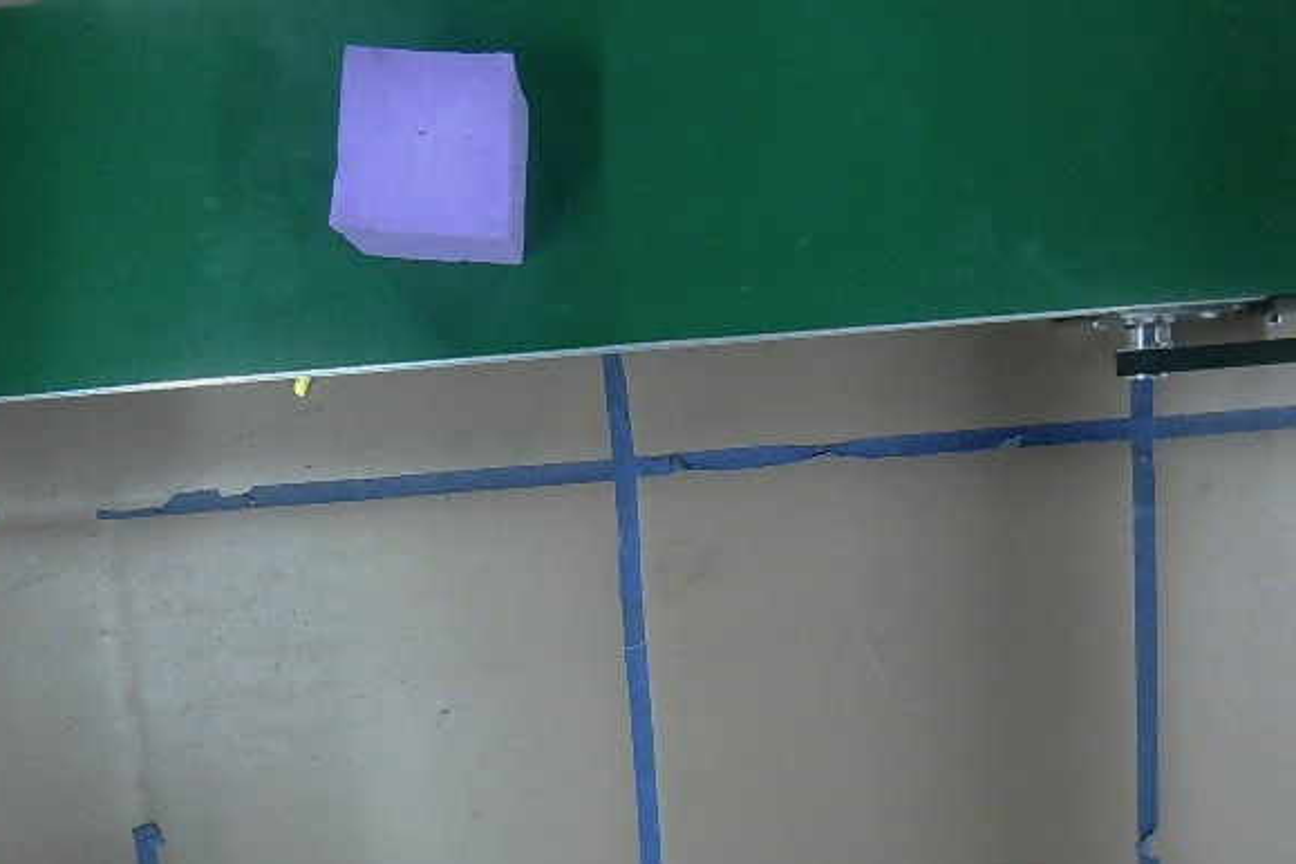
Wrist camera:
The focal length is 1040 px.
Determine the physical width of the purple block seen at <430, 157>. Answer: Close to 6.7 centimeters.
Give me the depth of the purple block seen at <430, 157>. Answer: Around 35.6 centimeters.
